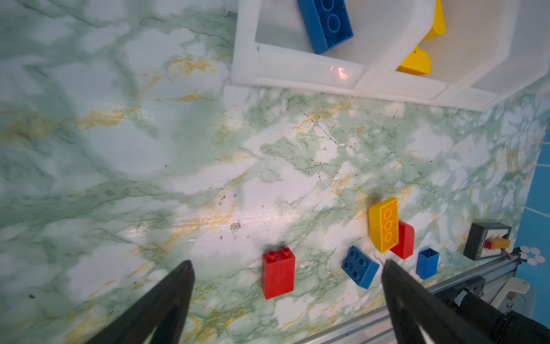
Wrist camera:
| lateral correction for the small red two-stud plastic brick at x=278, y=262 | 0.8 centimetres to the left. |
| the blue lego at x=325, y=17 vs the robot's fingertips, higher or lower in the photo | Higher. |
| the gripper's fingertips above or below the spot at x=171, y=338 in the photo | Above. |
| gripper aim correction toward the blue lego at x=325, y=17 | 3.4 centimetres to the right and 11.5 centimetres up. |
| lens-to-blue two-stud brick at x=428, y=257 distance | 31.7 centimetres. |
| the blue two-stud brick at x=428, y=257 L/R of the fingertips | Right. |
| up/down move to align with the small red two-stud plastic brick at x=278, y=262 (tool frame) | 8.8 centimetres down. |
